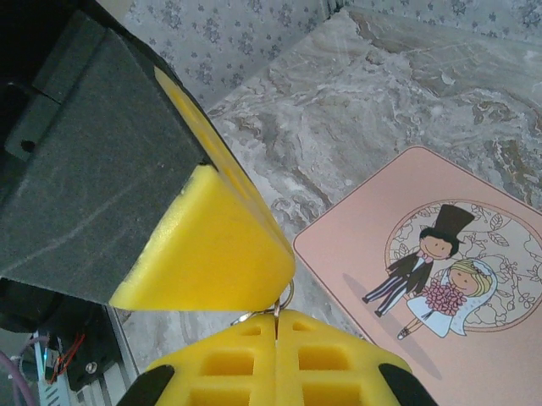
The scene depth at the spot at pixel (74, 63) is 71 mm.
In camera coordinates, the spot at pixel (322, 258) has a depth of 314 mm.
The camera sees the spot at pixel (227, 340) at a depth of 74 mm.
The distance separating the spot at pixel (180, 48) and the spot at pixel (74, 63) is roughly 667 mm.
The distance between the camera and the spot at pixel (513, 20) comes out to 509 mm.
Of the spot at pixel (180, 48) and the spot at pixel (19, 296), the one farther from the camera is the spot at pixel (180, 48).
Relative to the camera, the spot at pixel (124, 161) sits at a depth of 65 mm.
